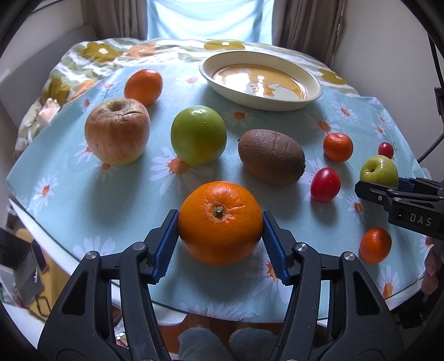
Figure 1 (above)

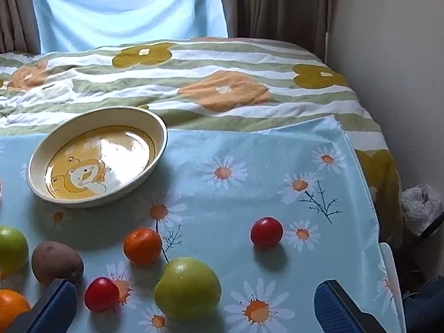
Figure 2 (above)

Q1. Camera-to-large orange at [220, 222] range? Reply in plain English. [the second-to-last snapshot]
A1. 9.2 centimeters or so.

